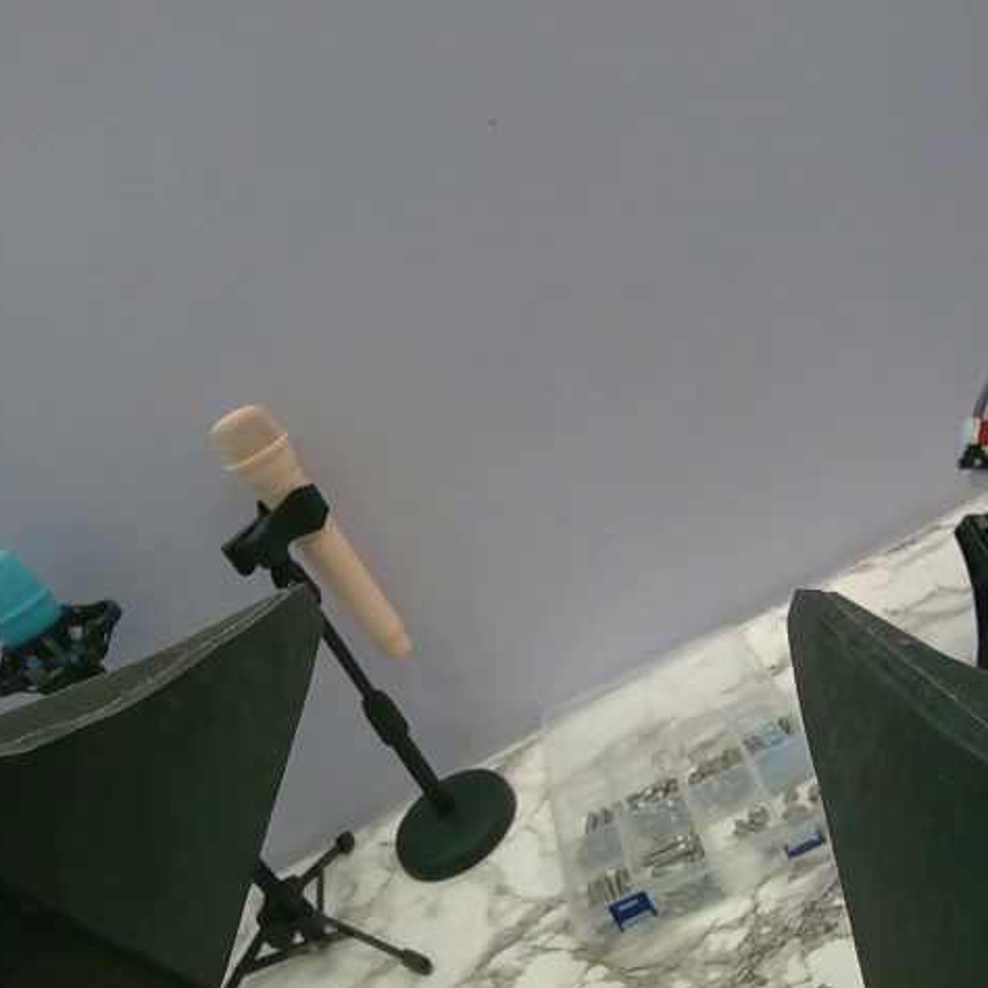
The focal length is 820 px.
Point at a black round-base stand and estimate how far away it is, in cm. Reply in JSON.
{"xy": [436, 845], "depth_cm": 67.3}
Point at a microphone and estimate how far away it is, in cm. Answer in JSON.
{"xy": [251, 438], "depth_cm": 58.6}
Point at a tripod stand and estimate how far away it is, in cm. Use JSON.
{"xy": [292, 926], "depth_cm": 60.3}
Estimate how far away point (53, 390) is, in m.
0.588
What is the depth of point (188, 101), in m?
0.556
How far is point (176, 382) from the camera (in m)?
0.607
